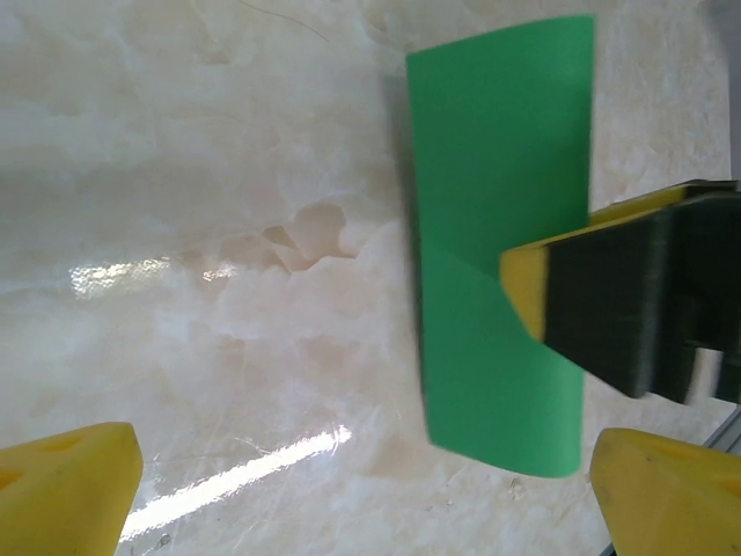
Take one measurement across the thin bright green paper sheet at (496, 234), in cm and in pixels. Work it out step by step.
Actual span: about 18.6 cm
Endpoints: (492, 463), (501, 31)
Span in the image = sqrt((501 - 492)^2 + (463 - 31)^2) = 432 px
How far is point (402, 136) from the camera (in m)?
0.225
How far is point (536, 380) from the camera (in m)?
0.191
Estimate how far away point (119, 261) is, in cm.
15.1
